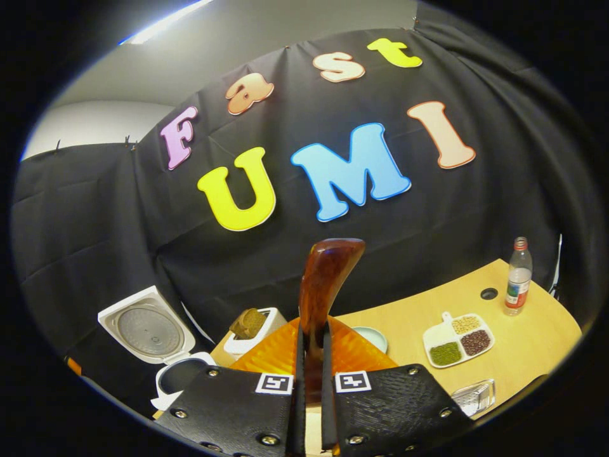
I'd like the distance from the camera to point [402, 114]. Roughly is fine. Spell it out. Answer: Fifty-seven centimetres
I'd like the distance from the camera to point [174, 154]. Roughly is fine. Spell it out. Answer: Eighty-two centimetres
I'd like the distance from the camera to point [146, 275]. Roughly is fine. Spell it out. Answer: Ninety-one centimetres
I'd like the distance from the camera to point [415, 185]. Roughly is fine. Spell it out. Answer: Sixty centimetres
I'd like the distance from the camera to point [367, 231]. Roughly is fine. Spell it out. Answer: Sixty-nine centimetres
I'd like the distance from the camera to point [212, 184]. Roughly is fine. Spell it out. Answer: Seventy-nine centimetres
